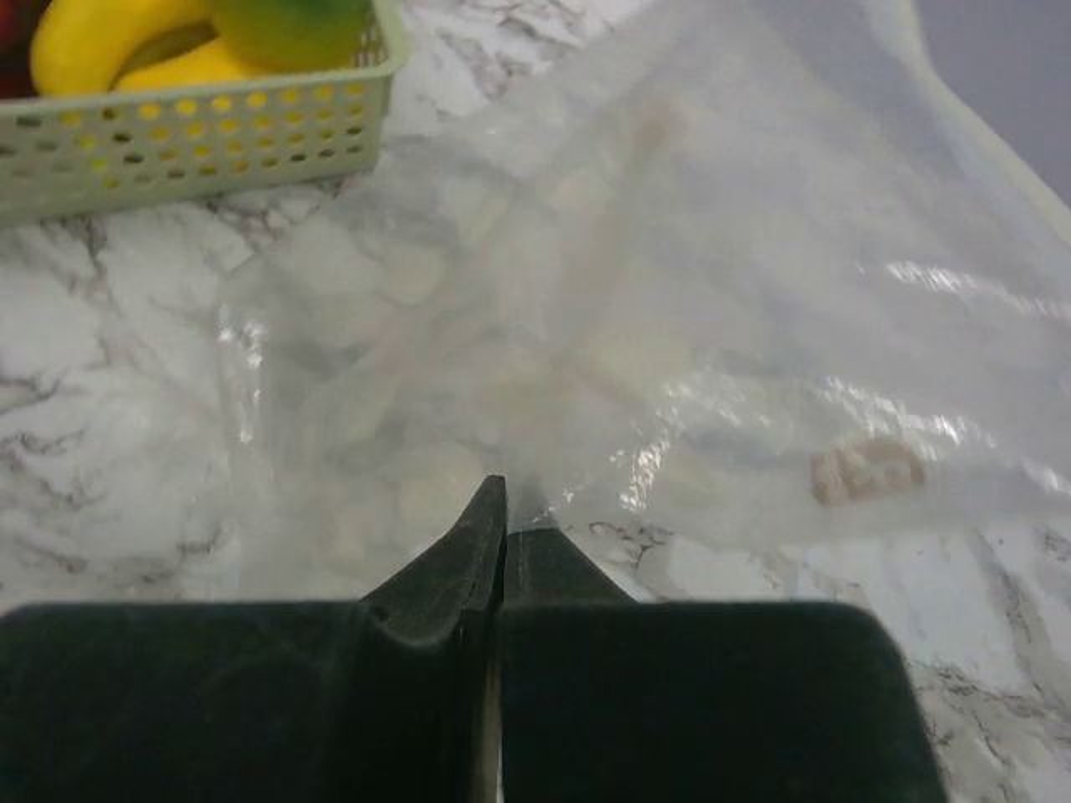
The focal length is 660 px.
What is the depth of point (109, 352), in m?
0.31
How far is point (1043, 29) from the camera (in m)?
0.41
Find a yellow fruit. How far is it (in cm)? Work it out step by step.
Location: (285, 34)
Endpoints: (221, 35), (360, 35)
Size in the image = 360 - 221 = 139 px
Actual size: about 6.1 cm
Depth = focal length * actual size / size in the image = 660 * 6.1 / 139 = 29.0 cm
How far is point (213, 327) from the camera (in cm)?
32.8
